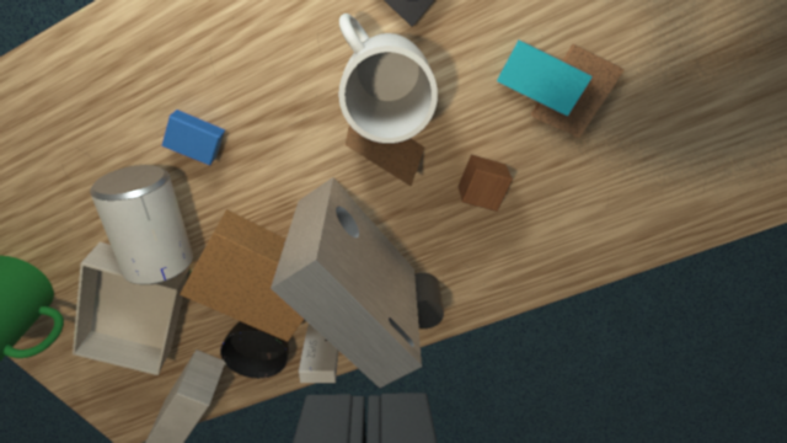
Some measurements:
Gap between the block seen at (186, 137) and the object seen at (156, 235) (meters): 0.026
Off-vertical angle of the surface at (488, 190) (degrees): 90
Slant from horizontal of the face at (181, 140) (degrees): 0
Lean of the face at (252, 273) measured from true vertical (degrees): 90
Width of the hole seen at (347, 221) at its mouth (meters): 0.038
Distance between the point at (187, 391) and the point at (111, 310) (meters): 0.144
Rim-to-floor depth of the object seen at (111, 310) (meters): 0.040
